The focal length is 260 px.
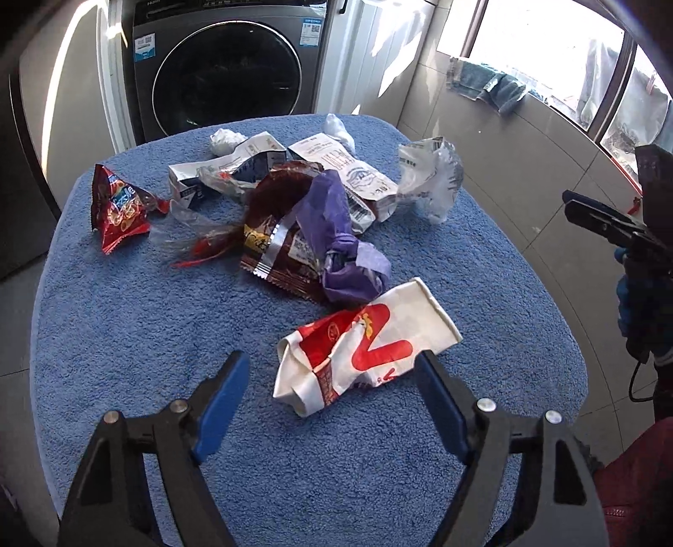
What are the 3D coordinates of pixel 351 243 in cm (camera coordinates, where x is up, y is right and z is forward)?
(2.7, 1.3, 17.3)

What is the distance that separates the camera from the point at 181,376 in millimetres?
146

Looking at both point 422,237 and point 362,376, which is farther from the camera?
point 422,237

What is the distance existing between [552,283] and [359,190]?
71.8 cm

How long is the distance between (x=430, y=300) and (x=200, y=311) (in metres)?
0.17

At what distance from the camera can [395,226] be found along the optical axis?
0.865 ft

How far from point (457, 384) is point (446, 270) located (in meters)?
0.18

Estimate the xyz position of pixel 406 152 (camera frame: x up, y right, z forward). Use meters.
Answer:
(0.136, 0.076, 0.236)

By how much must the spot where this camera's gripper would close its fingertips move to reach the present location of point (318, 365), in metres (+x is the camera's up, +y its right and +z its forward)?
(-0.009, -0.007, 0.004)

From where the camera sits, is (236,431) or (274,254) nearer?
(236,431)

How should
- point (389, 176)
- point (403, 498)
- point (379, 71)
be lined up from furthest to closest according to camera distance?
point (379, 71) → point (389, 176) → point (403, 498)

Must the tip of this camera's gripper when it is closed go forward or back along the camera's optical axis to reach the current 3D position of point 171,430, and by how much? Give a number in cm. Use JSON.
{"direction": "back", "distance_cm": 7.3}

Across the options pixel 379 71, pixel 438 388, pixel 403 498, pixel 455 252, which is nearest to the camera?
pixel 438 388

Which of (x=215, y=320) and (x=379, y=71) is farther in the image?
(x=379, y=71)

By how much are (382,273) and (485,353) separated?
133 millimetres

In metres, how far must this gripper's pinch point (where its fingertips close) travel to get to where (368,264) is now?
0.05

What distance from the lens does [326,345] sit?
0.503 feet

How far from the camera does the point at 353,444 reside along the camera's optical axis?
0.14 m

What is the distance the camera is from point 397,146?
15.07 inches

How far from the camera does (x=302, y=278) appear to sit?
0.636ft

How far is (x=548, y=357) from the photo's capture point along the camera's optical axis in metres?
0.20

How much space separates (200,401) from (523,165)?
34.33 inches

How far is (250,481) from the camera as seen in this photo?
119 millimetres

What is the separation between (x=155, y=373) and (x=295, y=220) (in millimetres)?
158

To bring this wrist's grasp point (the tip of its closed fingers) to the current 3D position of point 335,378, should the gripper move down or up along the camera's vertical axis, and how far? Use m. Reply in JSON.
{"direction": "down", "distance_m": 0.020}

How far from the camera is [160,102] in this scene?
506 mm

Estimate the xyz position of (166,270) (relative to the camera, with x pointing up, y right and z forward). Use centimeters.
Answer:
(1.1, -14.3, 18.9)
